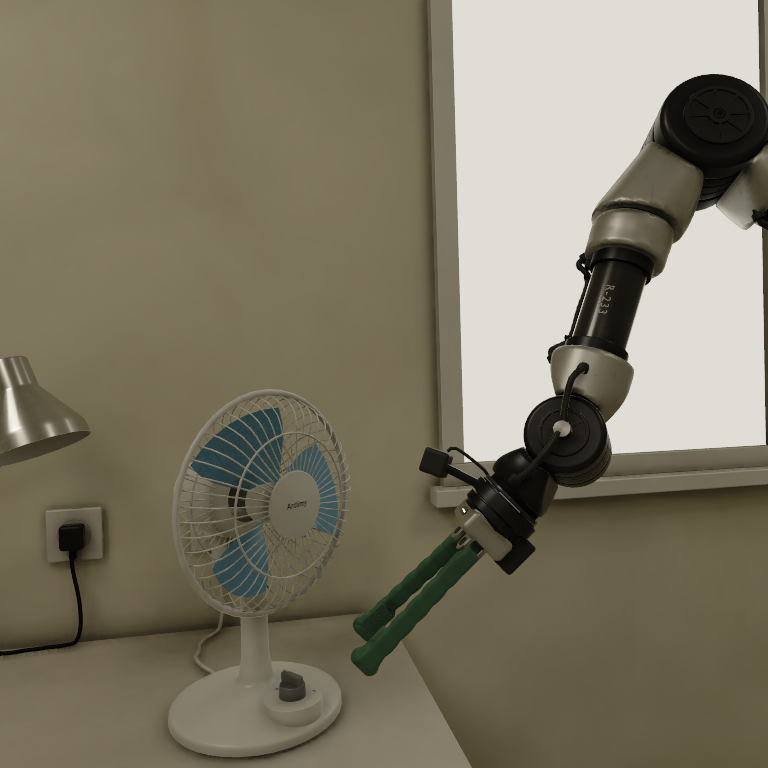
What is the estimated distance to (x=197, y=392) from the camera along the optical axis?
1.083m

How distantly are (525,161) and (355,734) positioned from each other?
96.3 cm

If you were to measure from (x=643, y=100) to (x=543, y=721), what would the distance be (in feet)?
3.870

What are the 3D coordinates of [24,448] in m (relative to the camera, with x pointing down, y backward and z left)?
(0.088, -0.891, 0.492)

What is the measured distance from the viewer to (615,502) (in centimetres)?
123.5

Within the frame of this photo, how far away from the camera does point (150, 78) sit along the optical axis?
1062 millimetres

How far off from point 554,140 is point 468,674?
987 millimetres

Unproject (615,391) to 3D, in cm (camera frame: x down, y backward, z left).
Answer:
(0.7, -58.0, -20.6)

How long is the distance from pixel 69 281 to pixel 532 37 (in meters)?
0.914

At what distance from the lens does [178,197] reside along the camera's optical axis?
107.3 cm

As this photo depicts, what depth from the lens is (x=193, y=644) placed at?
101.6cm

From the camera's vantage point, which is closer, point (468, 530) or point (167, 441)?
point (468, 530)

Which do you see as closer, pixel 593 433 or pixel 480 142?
pixel 593 433

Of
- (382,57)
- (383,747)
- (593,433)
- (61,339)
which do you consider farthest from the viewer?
(382,57)

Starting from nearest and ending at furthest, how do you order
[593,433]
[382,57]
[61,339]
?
[593,433]
[61,339]
[382,57]

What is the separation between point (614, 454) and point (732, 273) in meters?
0.432

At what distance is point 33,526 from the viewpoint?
1.036 m

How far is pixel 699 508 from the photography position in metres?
1.271

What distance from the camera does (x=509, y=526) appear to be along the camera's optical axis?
577mm

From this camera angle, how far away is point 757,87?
1.277m

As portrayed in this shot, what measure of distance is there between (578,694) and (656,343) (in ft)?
2.229

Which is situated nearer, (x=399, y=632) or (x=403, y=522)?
(x=399, y=632)

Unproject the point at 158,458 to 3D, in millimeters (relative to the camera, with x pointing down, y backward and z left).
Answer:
(123, -1072, 371)
